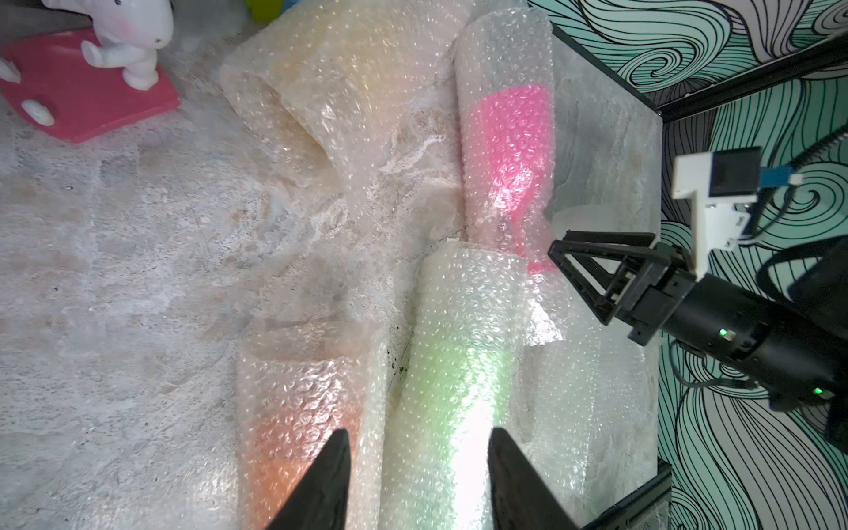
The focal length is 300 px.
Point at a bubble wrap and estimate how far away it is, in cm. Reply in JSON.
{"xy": [310, 383], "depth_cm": 17.7}
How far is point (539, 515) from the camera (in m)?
0.06
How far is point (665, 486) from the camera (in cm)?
62.3
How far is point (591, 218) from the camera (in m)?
0.48
